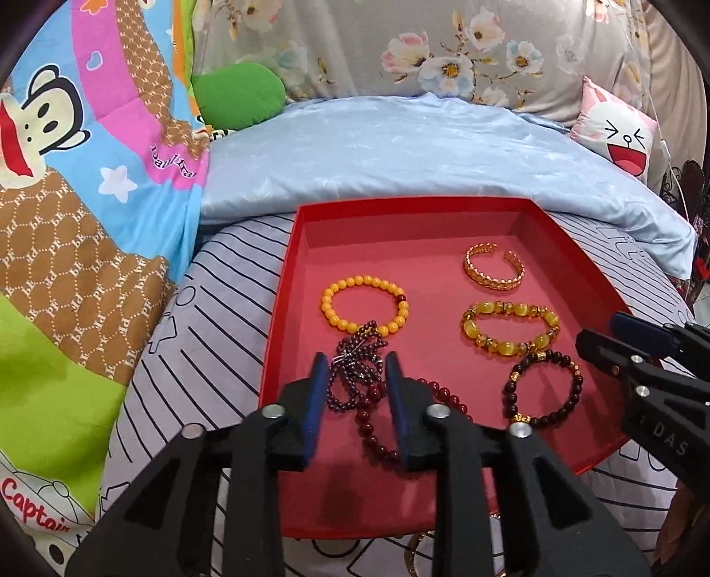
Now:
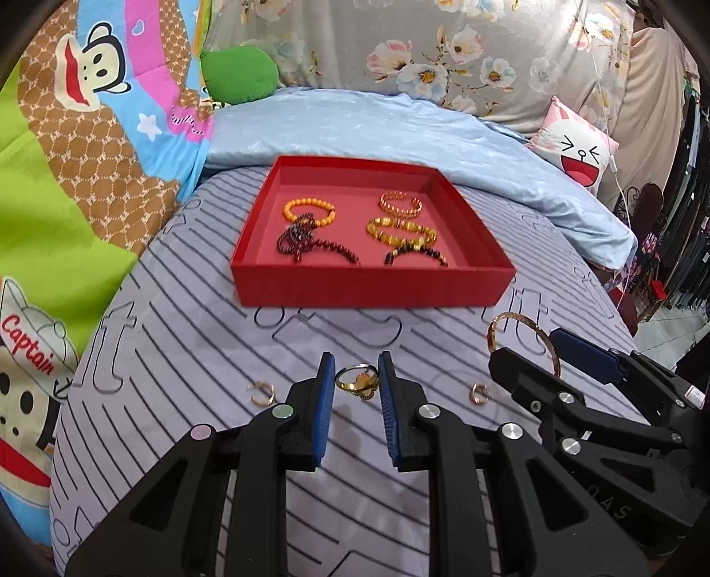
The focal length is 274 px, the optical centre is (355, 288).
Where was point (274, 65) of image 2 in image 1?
[277, 79]
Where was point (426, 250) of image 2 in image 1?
[553, 356]
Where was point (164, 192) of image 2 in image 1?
[145, 280]
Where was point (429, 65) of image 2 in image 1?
[450, 57]
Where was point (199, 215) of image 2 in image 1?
[194, 318]
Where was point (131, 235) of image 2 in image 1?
[109, 355]
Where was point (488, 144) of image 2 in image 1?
[539, 142]
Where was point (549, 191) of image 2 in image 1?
[625, 200]
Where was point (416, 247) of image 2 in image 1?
[540, 355]
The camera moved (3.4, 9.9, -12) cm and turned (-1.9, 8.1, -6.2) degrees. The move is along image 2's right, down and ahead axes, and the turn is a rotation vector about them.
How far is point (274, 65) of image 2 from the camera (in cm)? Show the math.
In image 1: (277, 79)
Lens distortion: too large to triangulate
Estimated depth: about 79.5 cm
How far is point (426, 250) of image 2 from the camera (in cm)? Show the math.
In image 1: (553, 356)
Lens distortion: too large to triangulate
Estimated depth: about 29.4 cm
